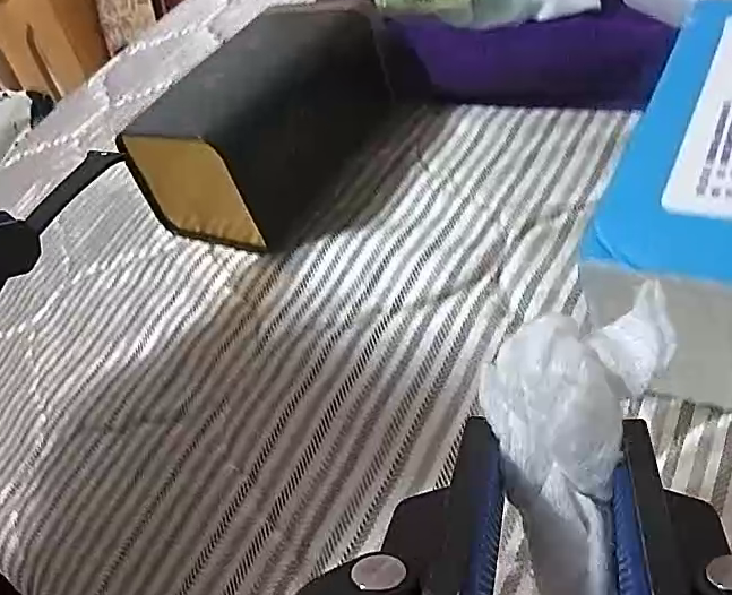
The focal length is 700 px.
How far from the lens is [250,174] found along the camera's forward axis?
0.930ft

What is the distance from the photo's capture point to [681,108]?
0.190 meters

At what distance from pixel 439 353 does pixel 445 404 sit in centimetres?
2.1

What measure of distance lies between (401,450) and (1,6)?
4.065 ft

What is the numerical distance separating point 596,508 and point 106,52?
45.12 inches

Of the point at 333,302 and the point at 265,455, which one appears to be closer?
the point at 265,455

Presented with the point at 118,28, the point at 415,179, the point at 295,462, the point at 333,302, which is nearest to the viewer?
the point at 295,462

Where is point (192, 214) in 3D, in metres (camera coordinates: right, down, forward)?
(-0.082, -0.037, 0.319)

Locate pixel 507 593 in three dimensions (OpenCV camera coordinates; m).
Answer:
(0.034, 0.080, 0.173)

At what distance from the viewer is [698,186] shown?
164mm

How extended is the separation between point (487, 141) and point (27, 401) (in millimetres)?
251

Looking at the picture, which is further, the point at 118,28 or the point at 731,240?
the point at 118,28

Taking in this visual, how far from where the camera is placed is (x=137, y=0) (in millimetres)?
948

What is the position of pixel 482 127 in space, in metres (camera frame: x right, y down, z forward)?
(0.054, -0.081, 0.322)

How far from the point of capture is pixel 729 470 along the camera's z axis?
0.169 metres

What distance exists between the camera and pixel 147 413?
268 mm

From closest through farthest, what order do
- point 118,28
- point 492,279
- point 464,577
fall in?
point 464,577
point 492,279
point 118,28

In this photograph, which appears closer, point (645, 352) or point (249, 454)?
point (645, 352)

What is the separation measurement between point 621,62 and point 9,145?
4.156 feet

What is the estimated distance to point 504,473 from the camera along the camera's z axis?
0.362 ft

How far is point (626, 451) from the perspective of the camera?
0.327ft

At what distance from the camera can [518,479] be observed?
0.108 m

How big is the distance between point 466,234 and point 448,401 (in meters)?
0.079
